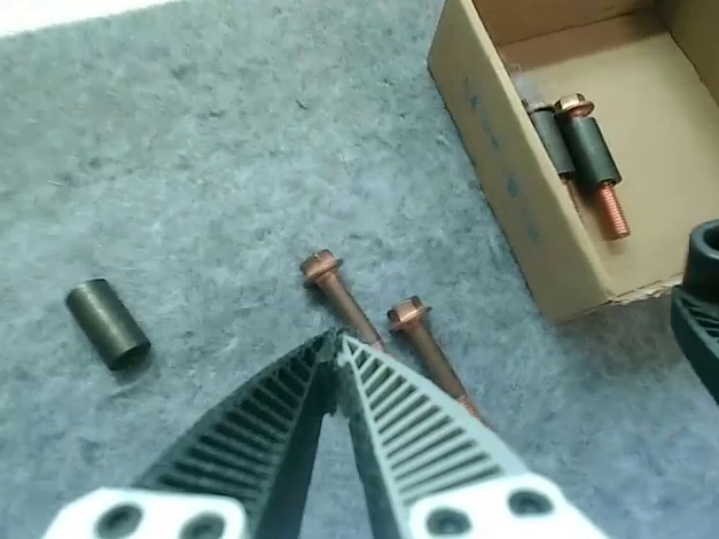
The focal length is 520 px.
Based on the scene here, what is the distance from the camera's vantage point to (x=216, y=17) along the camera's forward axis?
0.27 meters

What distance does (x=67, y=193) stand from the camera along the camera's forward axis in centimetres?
23.2

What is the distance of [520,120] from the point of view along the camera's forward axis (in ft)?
0.68

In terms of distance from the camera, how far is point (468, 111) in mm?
245

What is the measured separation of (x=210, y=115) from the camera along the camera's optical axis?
0.25 meters

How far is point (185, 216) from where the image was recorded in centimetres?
23.4

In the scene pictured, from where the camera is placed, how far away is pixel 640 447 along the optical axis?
0.22 metres

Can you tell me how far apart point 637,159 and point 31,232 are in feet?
0.95

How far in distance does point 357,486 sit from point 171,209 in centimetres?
14.4

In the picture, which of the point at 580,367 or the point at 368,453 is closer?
the point at 368,453

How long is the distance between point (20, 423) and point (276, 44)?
0.690 ft

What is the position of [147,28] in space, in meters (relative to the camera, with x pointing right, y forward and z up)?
(-0.109, 0.267, 0.124)

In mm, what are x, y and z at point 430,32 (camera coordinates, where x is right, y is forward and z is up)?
(39, 283, 129)

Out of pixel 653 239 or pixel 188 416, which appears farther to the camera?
pixel 653 239

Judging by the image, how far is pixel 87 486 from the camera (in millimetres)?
195

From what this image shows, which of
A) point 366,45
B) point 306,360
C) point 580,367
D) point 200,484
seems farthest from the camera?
point 366,45

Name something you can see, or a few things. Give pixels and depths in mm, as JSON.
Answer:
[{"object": "loose sleeve", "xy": [108, 326], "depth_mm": 200}, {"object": "cardboard box", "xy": [508, 189], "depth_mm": 229}, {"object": "grey carpet", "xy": [220, 132], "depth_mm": 250}]
